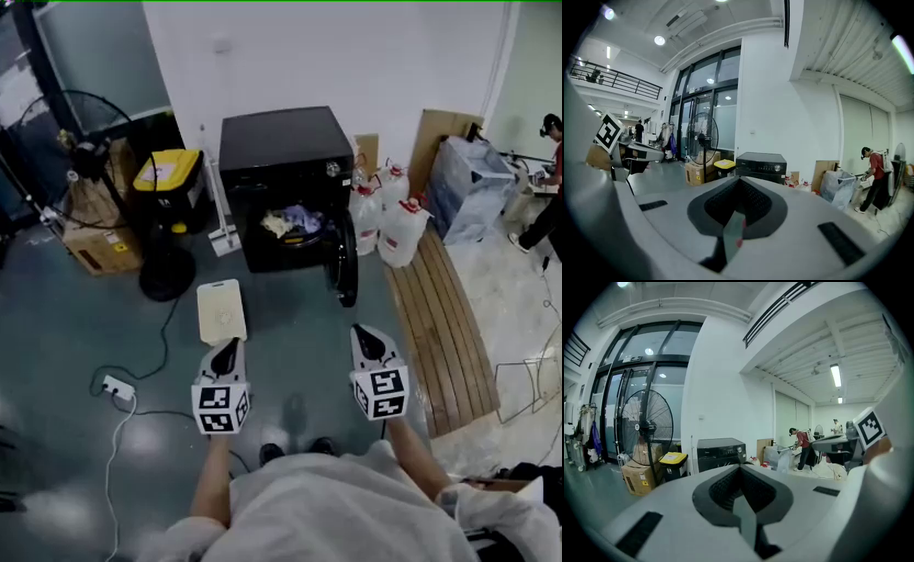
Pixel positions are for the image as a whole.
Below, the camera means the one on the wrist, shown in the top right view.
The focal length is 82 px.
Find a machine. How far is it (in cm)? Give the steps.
Position in the image: (761, 165)
Edges: (736, 160), (786, 170)
Size in pixels = √((786 - 736)² + (170 - 160)²) = 51 px
Actual size ≈ 59.0 cm
Depth = focal length · actual size / size in pixels = 82 · 59.0 / 51 = 94.9 cm
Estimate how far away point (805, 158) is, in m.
1.336
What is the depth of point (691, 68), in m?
3.130
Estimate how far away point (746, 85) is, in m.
1.769
